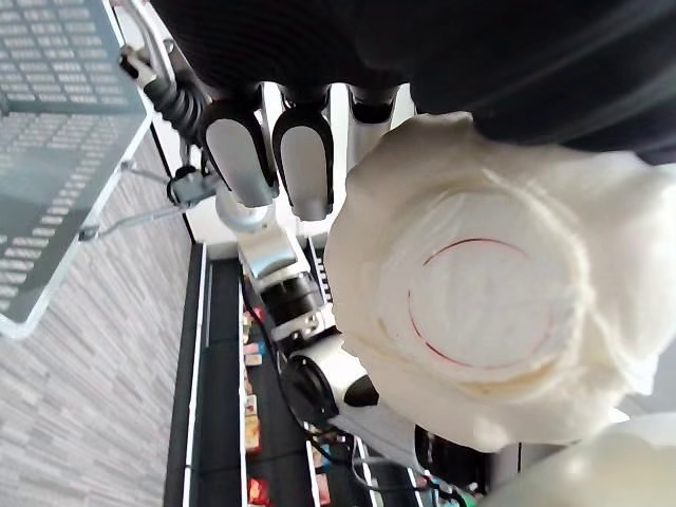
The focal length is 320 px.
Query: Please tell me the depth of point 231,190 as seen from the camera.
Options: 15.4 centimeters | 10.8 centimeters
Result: 10.8 centimeters
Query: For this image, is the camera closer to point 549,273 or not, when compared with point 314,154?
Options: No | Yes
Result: Yes
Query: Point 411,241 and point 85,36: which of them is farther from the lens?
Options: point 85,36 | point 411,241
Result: point 85,36
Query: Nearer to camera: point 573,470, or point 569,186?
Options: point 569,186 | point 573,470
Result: point 569,186
